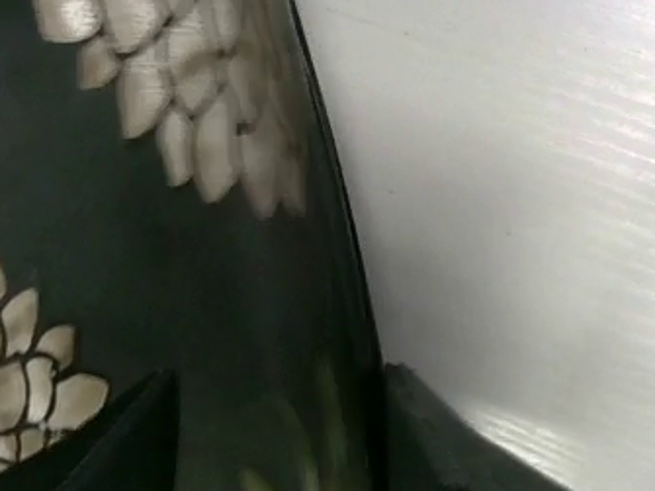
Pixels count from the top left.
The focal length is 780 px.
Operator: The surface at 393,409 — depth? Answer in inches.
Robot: 5.2
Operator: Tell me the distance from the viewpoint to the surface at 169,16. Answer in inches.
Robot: 6.1
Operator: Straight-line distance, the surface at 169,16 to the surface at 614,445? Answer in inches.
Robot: 4.9
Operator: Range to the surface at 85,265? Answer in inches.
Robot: 7.1
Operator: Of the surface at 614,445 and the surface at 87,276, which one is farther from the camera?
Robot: surface at 87,276
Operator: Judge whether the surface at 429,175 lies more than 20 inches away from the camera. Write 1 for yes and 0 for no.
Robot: 0
